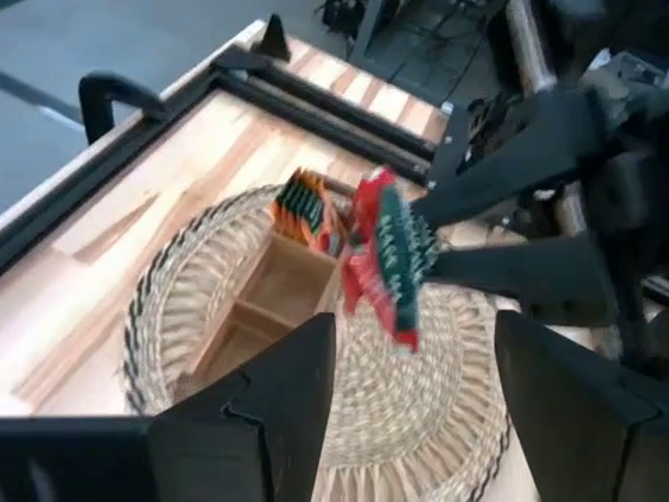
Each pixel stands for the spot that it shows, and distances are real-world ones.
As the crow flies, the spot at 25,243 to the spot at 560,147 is 17 inches.
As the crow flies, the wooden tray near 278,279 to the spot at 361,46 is 79 inches.
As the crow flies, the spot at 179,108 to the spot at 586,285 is 21 inches.
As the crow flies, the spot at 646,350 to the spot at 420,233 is 3 inches.
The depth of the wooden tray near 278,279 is 17 inches.
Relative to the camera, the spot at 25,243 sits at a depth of 16 inches.
